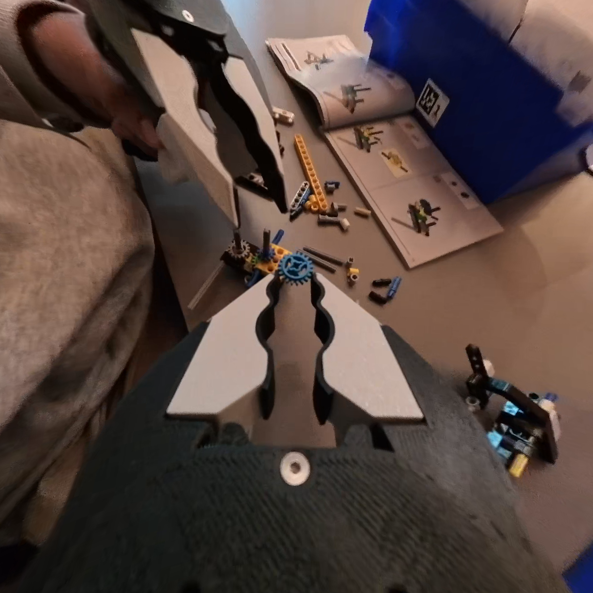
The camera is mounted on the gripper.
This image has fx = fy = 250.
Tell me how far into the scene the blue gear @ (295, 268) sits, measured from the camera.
Roughly 15.1 cm.

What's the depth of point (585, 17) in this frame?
Roughly 16.9 cm.

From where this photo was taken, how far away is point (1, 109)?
Roughly 16.2 cm.

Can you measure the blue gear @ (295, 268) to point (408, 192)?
Roughly 19.4 cm.

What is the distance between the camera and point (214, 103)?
Roughly 17.7 cm.

